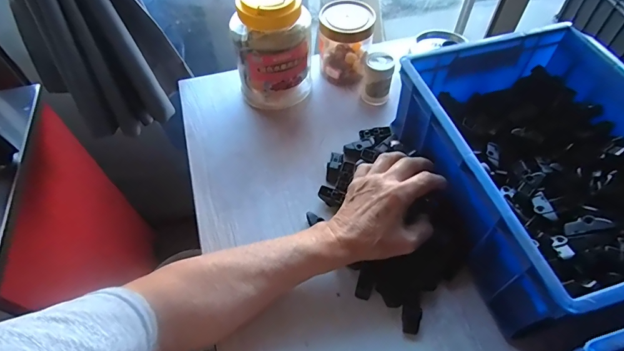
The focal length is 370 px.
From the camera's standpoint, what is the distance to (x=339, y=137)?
0.562 metres

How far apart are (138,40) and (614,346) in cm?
76.1

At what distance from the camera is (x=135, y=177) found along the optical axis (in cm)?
108.6

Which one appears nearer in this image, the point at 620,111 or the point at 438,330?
the point at 438,330

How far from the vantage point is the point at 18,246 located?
3.155 ft

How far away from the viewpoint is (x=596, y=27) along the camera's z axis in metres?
1.676

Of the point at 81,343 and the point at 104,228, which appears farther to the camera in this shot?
the point at 104,228

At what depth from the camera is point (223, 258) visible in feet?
1.274

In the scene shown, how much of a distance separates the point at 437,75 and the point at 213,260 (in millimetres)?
375

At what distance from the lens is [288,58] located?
53.2 centimetres

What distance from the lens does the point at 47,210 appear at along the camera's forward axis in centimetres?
97.7

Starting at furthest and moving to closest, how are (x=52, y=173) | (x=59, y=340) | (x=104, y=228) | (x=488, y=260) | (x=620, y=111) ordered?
(x=104, y=228)
(x=52, y=173)
(x=620, y=111)
(x=488, y=260)
(x=59, y=340)

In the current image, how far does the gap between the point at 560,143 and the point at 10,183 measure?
81.5 centimetres

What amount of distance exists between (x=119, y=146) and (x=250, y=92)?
590mm

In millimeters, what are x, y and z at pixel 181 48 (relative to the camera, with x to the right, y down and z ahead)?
(-278, -271, 796)

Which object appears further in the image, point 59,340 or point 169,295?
point 169,295

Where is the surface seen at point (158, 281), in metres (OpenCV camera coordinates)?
(-0.151, 0.104, 0.365)

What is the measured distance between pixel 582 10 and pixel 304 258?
2.065 meters

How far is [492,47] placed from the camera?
496 millimetres

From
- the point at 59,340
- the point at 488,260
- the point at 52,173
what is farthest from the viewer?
the point at 52,173

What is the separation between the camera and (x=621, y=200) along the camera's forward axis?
0.418 meters

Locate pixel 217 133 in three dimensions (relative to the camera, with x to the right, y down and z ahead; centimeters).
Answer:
(-14.7, -6.5, 57.4)

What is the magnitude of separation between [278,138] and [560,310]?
40.6 cm
